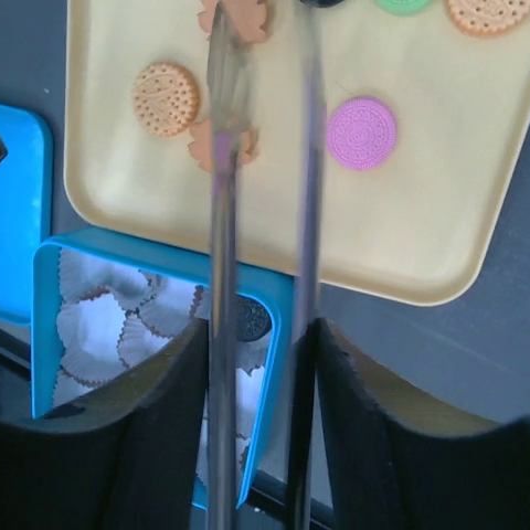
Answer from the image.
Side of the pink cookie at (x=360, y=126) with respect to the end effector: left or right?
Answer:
Right
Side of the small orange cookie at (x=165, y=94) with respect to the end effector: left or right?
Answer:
Left
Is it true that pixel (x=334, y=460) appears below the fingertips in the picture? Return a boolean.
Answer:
True
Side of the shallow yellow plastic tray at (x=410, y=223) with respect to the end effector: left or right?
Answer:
Right
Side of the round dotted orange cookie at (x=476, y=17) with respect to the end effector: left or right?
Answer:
Right
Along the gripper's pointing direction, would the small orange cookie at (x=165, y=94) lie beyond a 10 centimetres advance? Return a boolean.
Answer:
True
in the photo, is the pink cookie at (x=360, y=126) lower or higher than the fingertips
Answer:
Higher
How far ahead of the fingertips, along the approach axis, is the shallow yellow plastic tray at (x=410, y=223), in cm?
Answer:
12.7 centimetres
